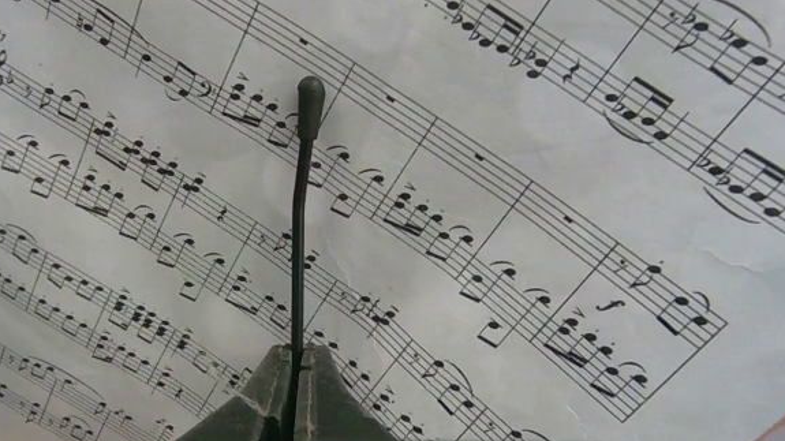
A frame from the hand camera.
L/R of the page seen at x=605, y=261 w.r.t. gripper - right
the page seen at x=605, y=261 forward separation from the gripper tips along the approach axis - 0.006 meters
